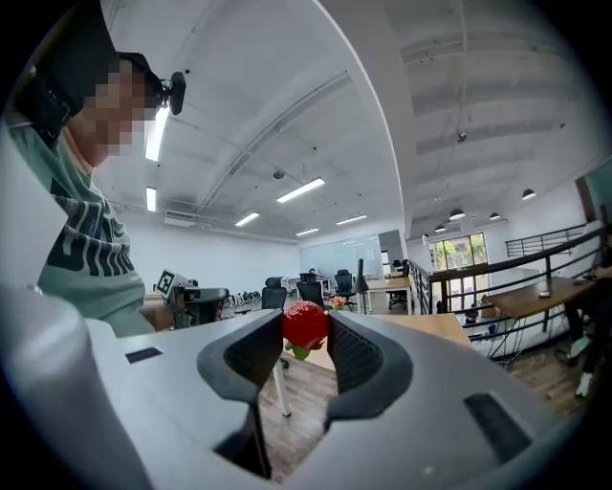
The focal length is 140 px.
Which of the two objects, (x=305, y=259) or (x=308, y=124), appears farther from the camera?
(x=305, y=259)

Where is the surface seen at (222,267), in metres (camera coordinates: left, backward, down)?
(3.120, -4.795, 0.931)

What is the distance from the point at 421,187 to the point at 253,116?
5326mm

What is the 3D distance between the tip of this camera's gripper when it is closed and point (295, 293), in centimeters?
649.4

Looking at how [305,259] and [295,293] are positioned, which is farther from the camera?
[305,259]

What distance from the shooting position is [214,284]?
4438 mm

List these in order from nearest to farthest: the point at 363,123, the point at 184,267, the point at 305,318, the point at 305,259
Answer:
the point at 305,318 → the point at 363,123 → the point at 184,267 → the point at 305,259

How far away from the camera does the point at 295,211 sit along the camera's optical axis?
6.025m

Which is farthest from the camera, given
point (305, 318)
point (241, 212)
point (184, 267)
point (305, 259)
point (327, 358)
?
point (305, 259)

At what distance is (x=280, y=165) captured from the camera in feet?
10.232

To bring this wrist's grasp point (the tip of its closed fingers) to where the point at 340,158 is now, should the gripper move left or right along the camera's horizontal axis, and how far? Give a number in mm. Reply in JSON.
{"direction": "right", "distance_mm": 793}

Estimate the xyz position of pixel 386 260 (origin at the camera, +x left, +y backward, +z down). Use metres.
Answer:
(-4.596, -7.719, 1.086)

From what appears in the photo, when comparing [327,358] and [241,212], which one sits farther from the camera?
[241,212]

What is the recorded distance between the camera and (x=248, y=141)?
2.143m

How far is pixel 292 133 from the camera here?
228.2 centimetres

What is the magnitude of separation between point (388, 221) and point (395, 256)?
321.1 centimetres

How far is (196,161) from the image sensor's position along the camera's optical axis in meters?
2.286

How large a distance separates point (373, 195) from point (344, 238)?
2156 millimetres

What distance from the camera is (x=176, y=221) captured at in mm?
3538

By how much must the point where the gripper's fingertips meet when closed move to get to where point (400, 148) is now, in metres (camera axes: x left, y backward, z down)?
(-0.810, -0.888, -0.862)

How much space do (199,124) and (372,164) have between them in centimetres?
379.0

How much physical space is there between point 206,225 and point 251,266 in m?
2.392

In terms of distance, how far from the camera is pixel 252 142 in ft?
6.815

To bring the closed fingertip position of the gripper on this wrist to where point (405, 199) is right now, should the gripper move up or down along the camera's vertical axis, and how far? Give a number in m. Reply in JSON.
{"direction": "up", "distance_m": 0.753}

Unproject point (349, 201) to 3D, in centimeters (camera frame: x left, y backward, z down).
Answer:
(-165.9, -546.8, -160.8)

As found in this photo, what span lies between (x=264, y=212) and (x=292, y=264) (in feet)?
9.616

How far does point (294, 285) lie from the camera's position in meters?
6.316
